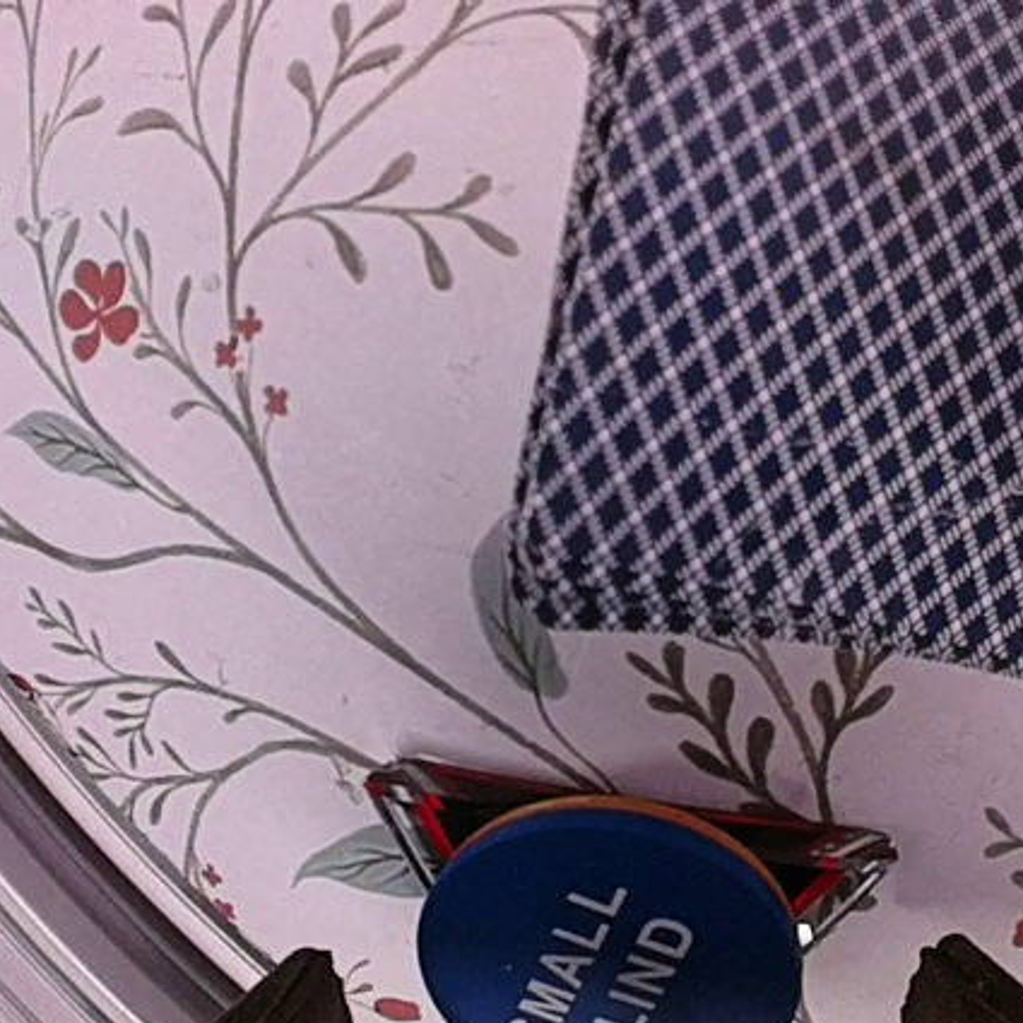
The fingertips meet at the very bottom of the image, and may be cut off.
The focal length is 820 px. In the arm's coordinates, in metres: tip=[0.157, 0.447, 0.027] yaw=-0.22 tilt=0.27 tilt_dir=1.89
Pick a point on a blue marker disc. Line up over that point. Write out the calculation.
Blue marker disc: at (605, 944)
Going straight down, the gripper lands at: (628, 993)
Error right in the picture ≈ -0.002 m
Error up in the picture ≈ 0.011 m
Picture right, in the arm's axes = (cos(yaw), sin(yaw)) = (cos(-0.22), sin(-0.22)) = (0.976, -0.218)
Picture up, in the arm's axes = (-sin(yaw), cos(yaw)) = (0.218, 0.976)
Move = error right × picture right + error up × picture up = -0.002 × (0.976, -0.218) + 0.011 × (0.218, 0.976) = (0.000, 0.011) m
Target = tip + move = (0.157, 0.447) + (0.000, 0.011) = (0.157, 0.458) m
Length of the move = √(0.000² + 0.011²) = 0.011 m
Already lined up (within 0.02 m)? 0.011 < 0.02, so yes
